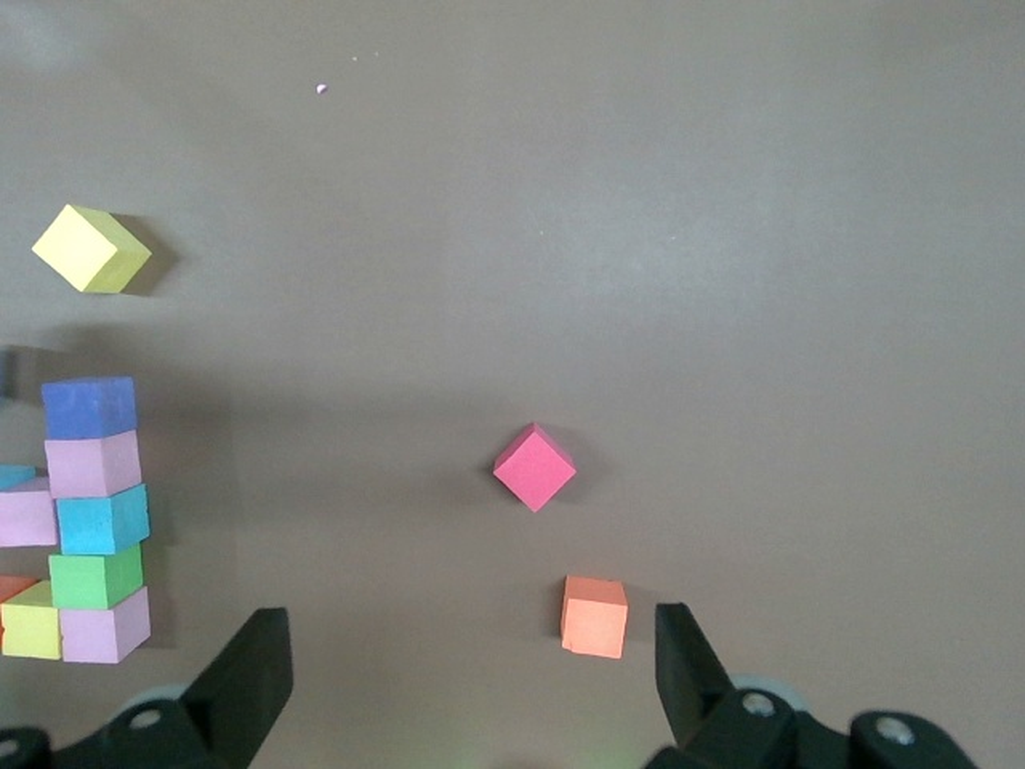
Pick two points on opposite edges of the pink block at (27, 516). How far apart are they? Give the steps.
Actual span: about 6.5 cm
Edge pixels: (26, 483), (29, 545)
Span in pixels = sqrt((29 - 26)^2 + (545 - 483)^2) = 62 px
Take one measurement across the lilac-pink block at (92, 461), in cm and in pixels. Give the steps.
Actual span: about 6.2 cm
Edge pixels: (90, 439), (97, 498)
Span in pixels = sqrt((97 - 90)^2 + (498 - 439)^2) = 59 px
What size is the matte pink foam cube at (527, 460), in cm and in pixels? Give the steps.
Actual span: about 6.8 cm
Edge pixels: (510, 443), (558, 491)
Span in pixels = sqrt((558 - 510)^2 + (491 - 443)^2) = 68 px
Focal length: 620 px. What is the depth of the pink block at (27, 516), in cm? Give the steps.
Distance from the camera = focal length * actual span / span in pixels = 620 * 6.5 / 62 = 65.0 cm
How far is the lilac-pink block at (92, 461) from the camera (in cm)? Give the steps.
Distance from the camera = focal length * actual span / span in pixels = 620 * 6.2 / 59 = 65.2 cm
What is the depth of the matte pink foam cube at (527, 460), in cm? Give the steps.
Distance from the camera = focal length * actual span / span in pixels = 620 * 6.8 / 68 = 62.0 cm
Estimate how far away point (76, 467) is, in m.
0.633
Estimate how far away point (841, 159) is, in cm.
62.9
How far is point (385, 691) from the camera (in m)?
0.718
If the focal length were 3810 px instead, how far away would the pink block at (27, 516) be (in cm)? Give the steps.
Distance from the camera = focal length * actual span / span in pixels = 3810 * 6.5 / 62 = 399.4 cm
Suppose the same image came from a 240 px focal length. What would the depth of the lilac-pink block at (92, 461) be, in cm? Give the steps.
Distance from the camera = focal length * actual span / span in pixels = 240 * 6.2 / 59 = 25.2 cm
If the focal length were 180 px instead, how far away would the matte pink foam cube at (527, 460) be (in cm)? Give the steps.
Distance from the camera = focal length * actual span / span in pixels = 180 * 6.8 / 68 = 18.0 cm
